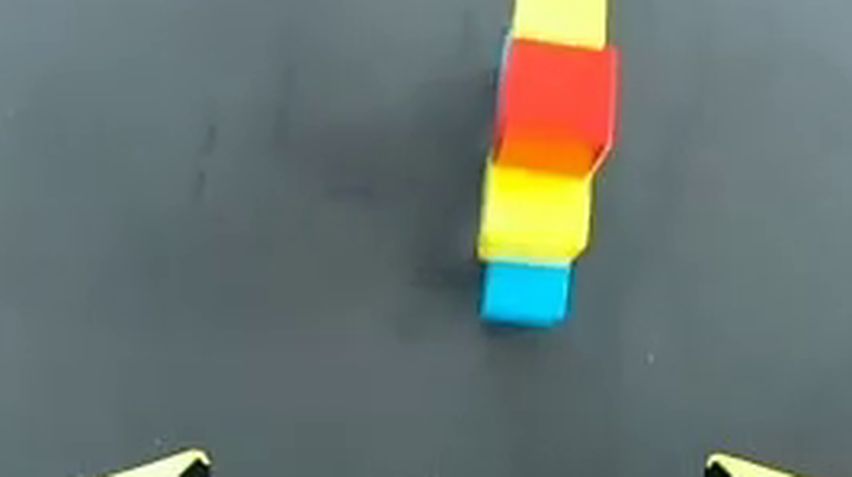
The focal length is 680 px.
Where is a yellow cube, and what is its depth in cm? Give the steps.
Pixel: (533, 212)
Opposite edges: (482, 211), (586, 223)
Apparent size = √((586 - 482)² + (223 - 211)²) = 105 px
True size ≈ 3.2 cm
Distance = focal length · true size / apparent size = 680 · 3.2 / 105 = 20.7 cm
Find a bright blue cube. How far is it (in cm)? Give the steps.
Pixel: (520, 292)
Opposite edges: (485, 291), (568, 297)
Apparent size = √((568 - 485)² + (297 - 291)²) = 83 px
True size ≈ 3.2 cm
Distance = focal length · true size / apparent size = 680 · 3.2 / 83 = 26.2 cm
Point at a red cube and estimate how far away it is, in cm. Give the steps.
Pixel: (555, 116)
Opposite edges: (549, 169), (563, 45)
Apparent size = √((563 - 549)² + (169 - 45)²) = 125 px
True size ≈ 3.6 cm
Distance = focal length · true size / apparent size = 680 · 3.6 / 125 = 19.6 cm
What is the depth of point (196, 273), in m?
0.281
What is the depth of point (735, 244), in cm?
29.7
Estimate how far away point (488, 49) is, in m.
0.318
